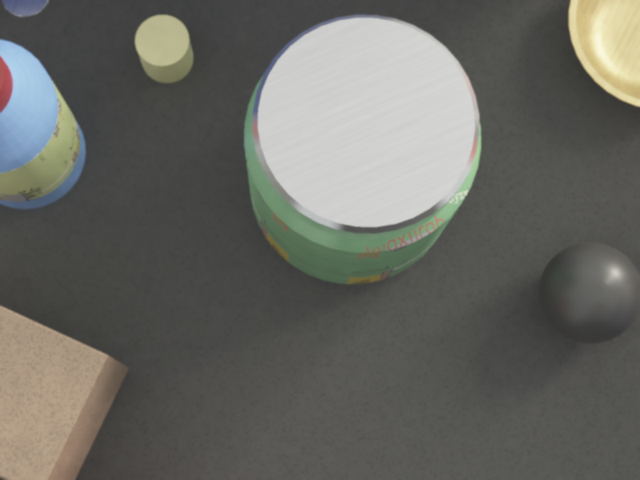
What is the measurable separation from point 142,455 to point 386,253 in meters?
0.145

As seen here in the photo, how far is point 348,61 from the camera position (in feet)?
1.357

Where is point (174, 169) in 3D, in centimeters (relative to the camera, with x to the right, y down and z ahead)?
(-6.5, -3.2, 50.9)

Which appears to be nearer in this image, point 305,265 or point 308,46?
point 308,46

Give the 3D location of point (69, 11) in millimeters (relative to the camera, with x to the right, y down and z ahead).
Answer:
(-115, -104, 521)

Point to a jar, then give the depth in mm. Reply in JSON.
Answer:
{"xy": [360, 147], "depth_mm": 407}

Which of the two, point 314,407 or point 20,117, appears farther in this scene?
point 314,407

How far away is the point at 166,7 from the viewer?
1.716ft

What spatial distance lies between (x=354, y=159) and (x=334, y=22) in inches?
2.05

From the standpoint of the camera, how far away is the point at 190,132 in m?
0.512

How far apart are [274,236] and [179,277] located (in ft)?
0.184

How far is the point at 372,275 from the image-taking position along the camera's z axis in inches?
18.78

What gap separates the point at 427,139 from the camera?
409 millimetres

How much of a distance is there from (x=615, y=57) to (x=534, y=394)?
6.24 inches

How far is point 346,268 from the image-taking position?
1.496ft

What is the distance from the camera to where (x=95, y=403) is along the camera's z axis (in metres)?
0.451

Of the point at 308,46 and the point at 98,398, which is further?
the point at 98,398

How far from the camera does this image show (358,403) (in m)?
0.491
